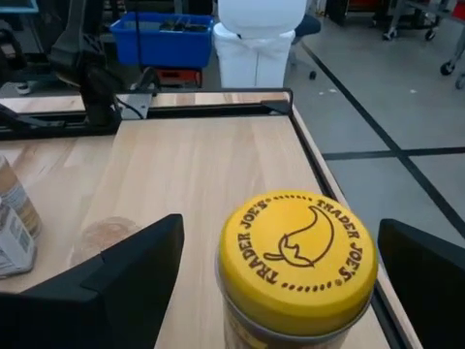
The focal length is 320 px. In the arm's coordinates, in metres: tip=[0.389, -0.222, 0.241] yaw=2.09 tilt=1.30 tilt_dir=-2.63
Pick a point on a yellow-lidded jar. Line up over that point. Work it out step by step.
Yellow-lidded jar: pixel (297, 253)
Going straight down, the gripper lands at: (283, 230)
Offset right in the image ≈ 0.002 m
Offset up in the image ≈ -0.018 m
Image right, in the arm's axes = (cos(yaw), sin(yaw)) = (cos(2.09), sin(2.09)) = (-0.496, 0.868)
Image up, in the arm's axes = (-sin(yaw), cos(yaw)) = (-0.868, -0.496)
Move = offset right × image right + offset up × image up = 0.002 × (-0.496, 0.868) + (-0.018) × (-0.868, -0.496) = (0.015, 0.011) m
Target = tip + move = (0.389, -0.222) + (0.015, 0.011) = (0.404, -0.211) m
Length of the move = √(0.015² + 0.011²) = 0.019 m
Lined up to begin with (within 0.02 m)? 0.019 < 0.02, so yes
